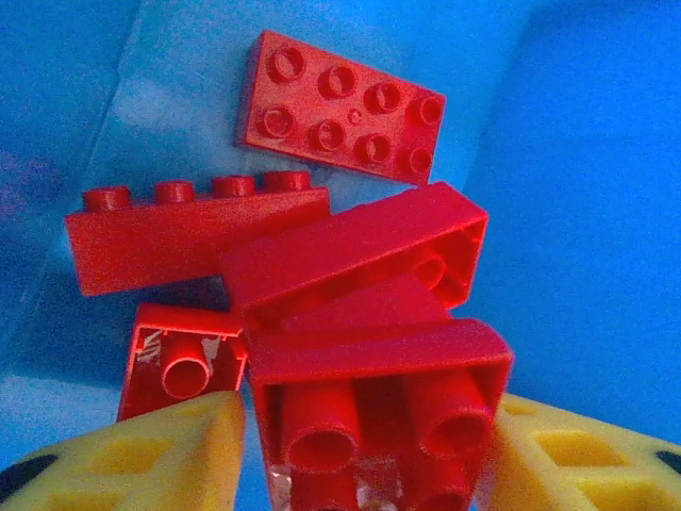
**Question:** How long is a straight line from the fingertips to the red brick @ (372,373)? I need it in cm.
**Answer:** ~4 centimetres

